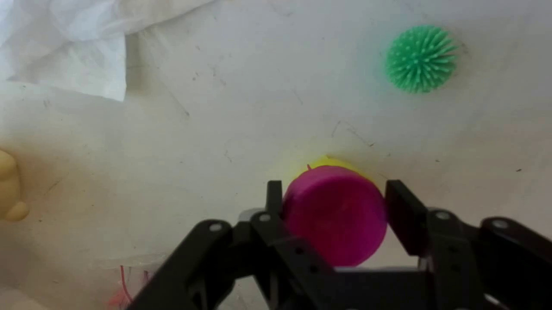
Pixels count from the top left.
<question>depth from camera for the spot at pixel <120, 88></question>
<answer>It's 177 mm away.</answer>
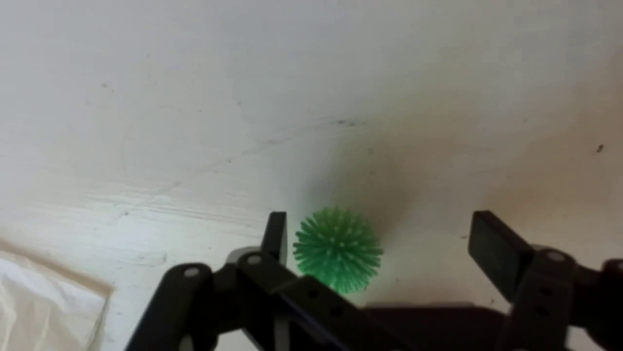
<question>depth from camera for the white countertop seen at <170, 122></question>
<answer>It's 173 mm away.</answer>
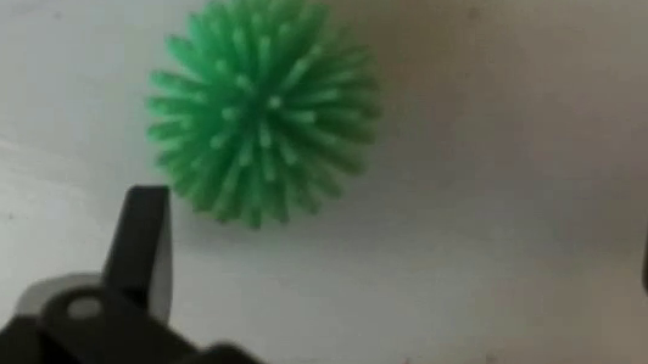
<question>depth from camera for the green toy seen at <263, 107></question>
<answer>It's 142 mm away.</answer>
